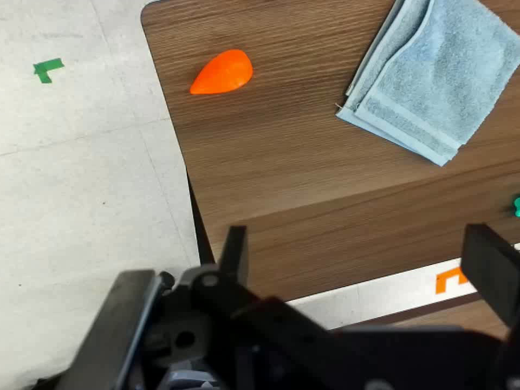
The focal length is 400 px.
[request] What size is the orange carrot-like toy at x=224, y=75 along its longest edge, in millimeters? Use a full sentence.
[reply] A ruler laid along the orange carrot-like toy at x=224, y=75 would read about 71 millimeters.
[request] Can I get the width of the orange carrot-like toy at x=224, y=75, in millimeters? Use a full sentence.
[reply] The real-world width of the orange carrot-like toy at x=224, y=75 is close to 37 millimeters.
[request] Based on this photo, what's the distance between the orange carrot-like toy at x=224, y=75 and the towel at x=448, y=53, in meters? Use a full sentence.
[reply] The orange carrot-like toy at x=224, y=75 and the towel at x=448, y=53 sit about 0.265 meters from each other.
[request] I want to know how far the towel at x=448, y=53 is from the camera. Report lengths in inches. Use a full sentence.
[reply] In this image, the depth of the towel at x=448, y=53 is roughly 18.6 inches.
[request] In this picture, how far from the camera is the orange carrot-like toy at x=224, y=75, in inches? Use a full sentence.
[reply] Relative to the camera, the orange carrot-like toy at x=224, y=75 sits at a depth of 17.0 inches.
